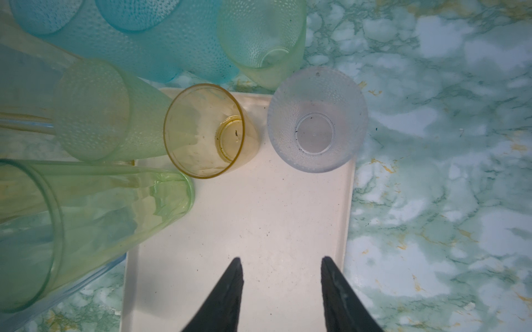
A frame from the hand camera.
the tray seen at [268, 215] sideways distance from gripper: Left: 1.1 cm
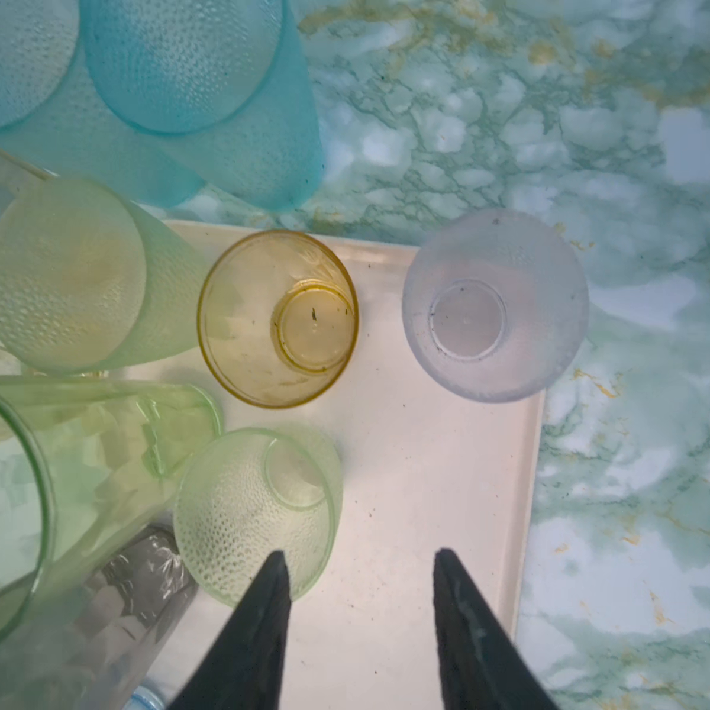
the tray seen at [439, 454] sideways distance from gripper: Right: 5.2 cm
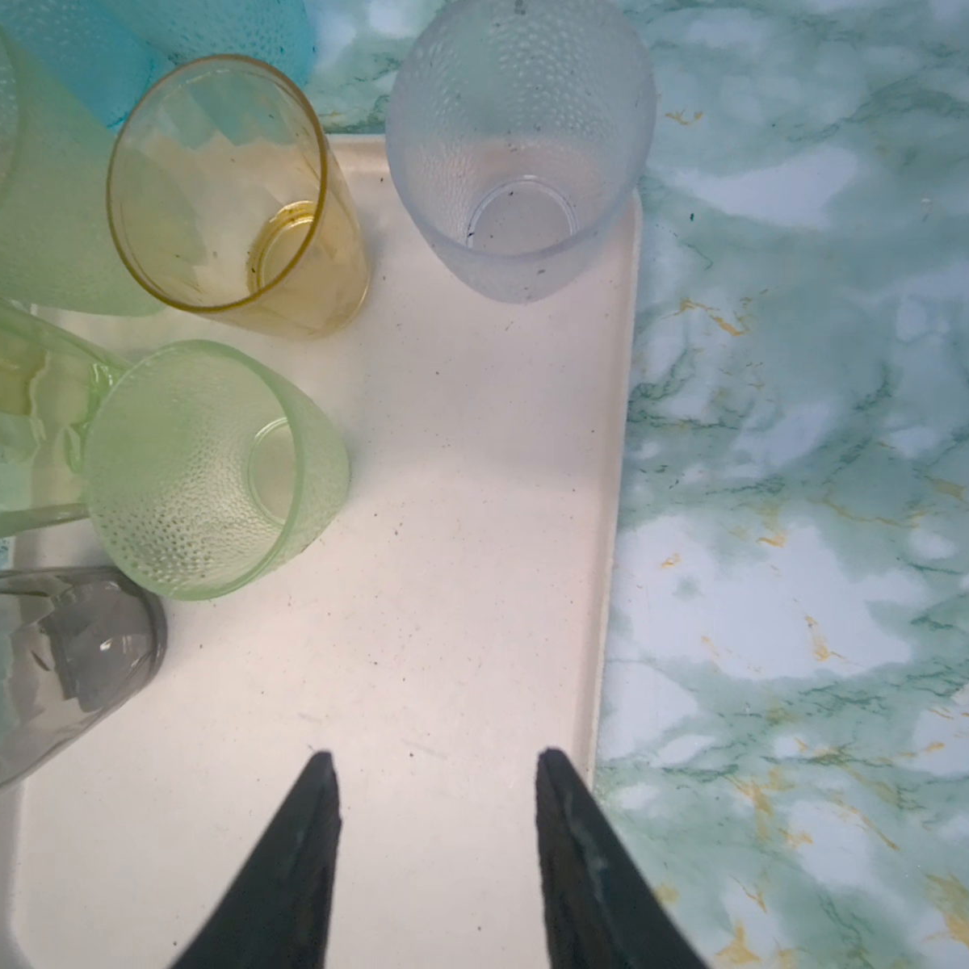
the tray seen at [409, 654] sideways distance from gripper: Left: 0.7 cm
